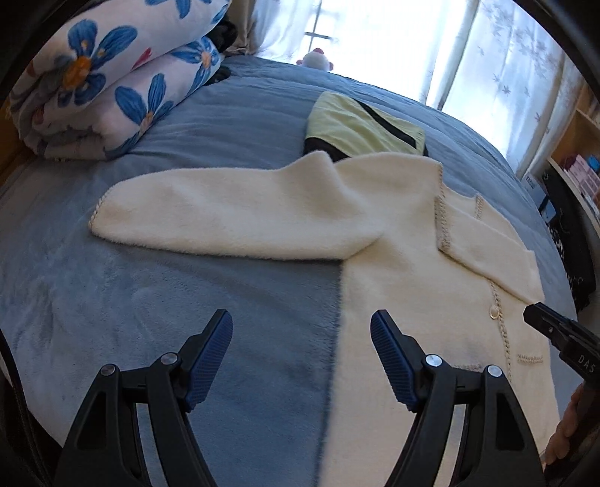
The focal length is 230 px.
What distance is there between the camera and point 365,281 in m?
0.27

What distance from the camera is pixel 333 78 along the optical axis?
2.595 feet

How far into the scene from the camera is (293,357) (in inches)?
8.24

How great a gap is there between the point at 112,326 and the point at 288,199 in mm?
283

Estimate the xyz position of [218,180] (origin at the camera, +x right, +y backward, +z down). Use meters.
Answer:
(-0.123, -0.325, -0.112)

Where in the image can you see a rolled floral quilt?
[109, 82]

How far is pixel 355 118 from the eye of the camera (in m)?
0.44

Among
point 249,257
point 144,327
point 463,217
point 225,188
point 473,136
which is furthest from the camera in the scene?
point 473,136

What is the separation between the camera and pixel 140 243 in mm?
244

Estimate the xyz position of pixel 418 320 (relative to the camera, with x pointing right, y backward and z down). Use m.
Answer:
(0.146, -0.246, 0.081)

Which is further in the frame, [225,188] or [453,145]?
[453,145]

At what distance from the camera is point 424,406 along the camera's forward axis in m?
0.05

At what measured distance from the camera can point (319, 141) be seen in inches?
14.94

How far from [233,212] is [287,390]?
221 millimetres

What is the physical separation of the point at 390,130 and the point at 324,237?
387mm

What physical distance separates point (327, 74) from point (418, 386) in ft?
3.76

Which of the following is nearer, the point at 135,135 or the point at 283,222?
the point at 283,222

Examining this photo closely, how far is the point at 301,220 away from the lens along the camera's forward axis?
0.30m
